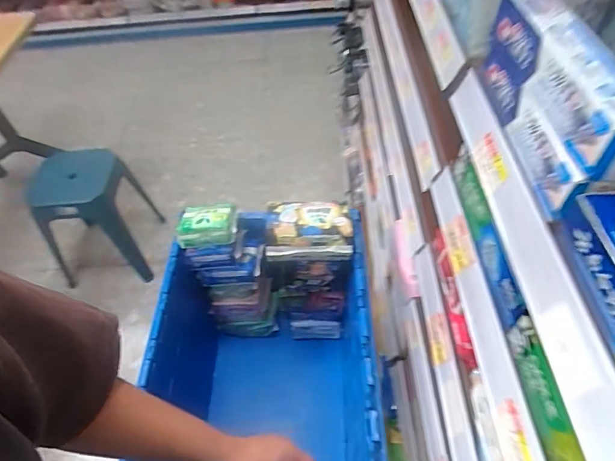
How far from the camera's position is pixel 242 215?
3.574 feet

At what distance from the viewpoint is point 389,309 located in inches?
59.35

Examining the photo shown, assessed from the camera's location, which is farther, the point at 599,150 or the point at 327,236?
the point at 327,236

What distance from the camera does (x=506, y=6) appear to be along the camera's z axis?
43.2 centimetres

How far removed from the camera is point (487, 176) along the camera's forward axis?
44.5 centimetres

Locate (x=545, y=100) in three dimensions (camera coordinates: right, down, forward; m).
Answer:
(0.194, -0.106, 0.372)

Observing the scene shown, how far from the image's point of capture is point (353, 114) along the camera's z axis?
225.4 cm

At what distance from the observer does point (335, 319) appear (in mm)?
1199

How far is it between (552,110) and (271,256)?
27.93 inches

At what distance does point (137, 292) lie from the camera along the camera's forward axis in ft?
7.183

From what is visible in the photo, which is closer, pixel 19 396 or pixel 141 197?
pixel 19 396

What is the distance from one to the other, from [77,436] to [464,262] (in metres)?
0.492

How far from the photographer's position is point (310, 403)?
51.99 inches

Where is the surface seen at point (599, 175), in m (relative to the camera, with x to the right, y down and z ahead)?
(0.207, -0.039, 0.324)

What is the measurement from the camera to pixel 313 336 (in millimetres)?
1252

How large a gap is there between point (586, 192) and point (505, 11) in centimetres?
20.8

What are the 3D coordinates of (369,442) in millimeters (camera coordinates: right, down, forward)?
(102, 346, 745)

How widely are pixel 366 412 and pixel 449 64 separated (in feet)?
1.825

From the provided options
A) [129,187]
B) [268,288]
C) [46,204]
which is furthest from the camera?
[129,187]

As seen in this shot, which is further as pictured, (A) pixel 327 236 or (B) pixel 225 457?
(A) pixel 327 236

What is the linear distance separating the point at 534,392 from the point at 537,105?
0.833ft

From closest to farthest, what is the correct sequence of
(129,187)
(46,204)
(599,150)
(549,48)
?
1. (599,150)
2. (549,48)
3. (46,204)
4. (129,187)

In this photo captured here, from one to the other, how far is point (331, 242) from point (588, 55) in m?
0.652
